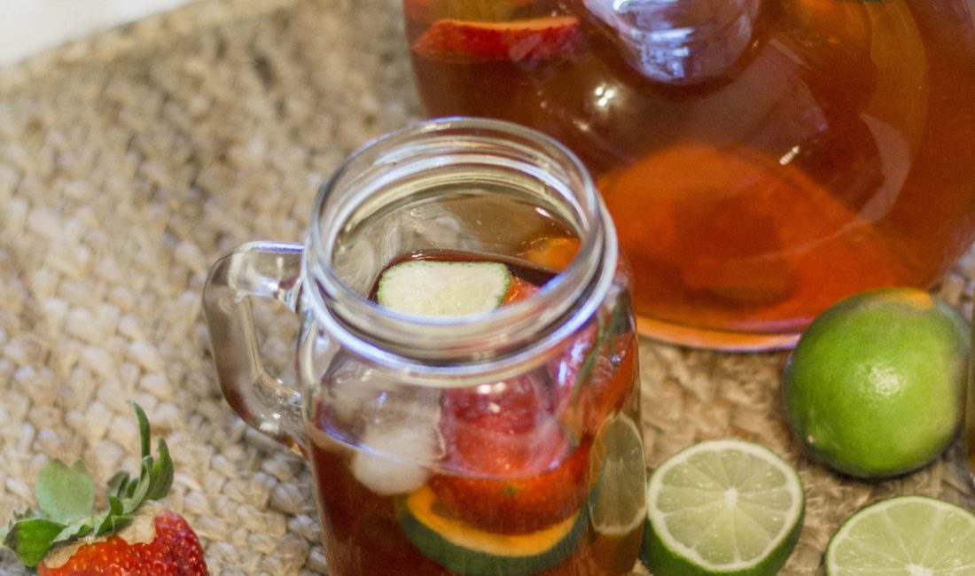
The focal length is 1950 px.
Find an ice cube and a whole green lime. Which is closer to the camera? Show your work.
Ice cube: at (396, 457), depth ≈ 50.2 cm
Whole green lime: at (879, 381), depth ≈ 57.6 cm
Comparison: 50.2 < 57.6
Closer to the camera: ice cube
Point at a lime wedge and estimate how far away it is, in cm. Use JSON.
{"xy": [444, 287], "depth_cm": 52.2}
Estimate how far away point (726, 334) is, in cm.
64.0
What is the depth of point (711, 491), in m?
0.588
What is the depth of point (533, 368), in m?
0.496
